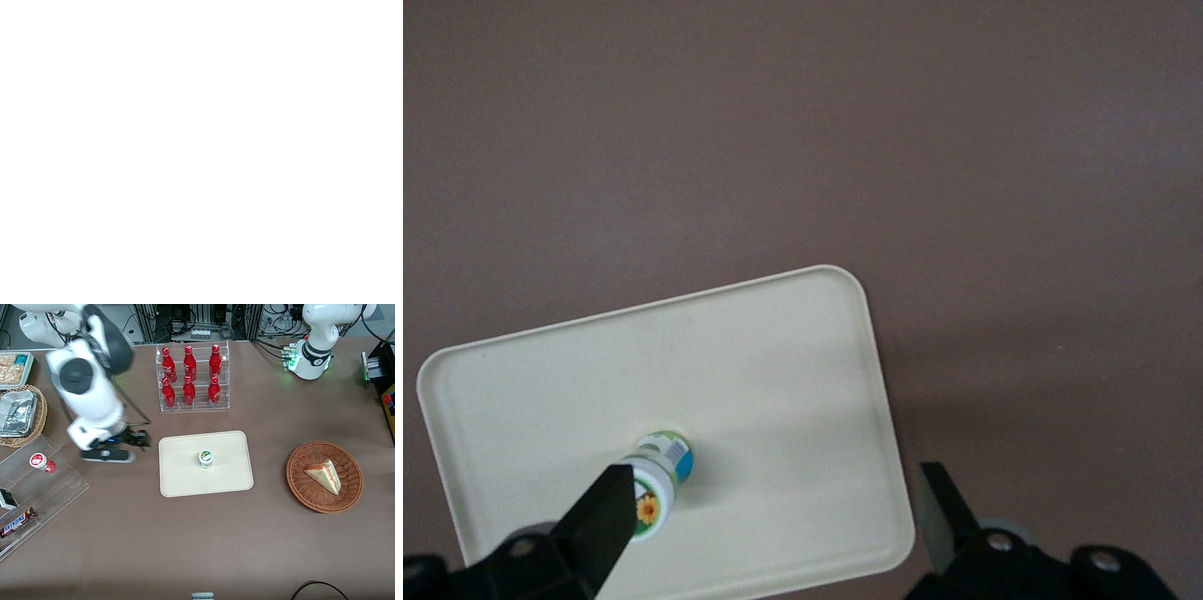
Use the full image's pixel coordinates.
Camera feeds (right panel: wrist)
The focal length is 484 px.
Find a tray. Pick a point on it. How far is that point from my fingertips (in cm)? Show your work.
Where the fingertips would meet: at (778, 466), depth ≈ 15.5 cm
Tray: at (766, 375), depth ≈ 40.6 cm
Forward = object depth − fingertip depth = 40.6 − 15.5 = 25.1 cm
Right of the fingertips ≈ -2.6 cm
Down from the fingertips ≈ 1.0 cm
Total distance = √(forward² + right² + down²) = √(25.1² + (-2.6)² + 1.0²) = 25.3 cm
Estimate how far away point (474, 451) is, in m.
0.411
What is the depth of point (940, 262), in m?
0.400
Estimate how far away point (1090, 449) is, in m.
0.410
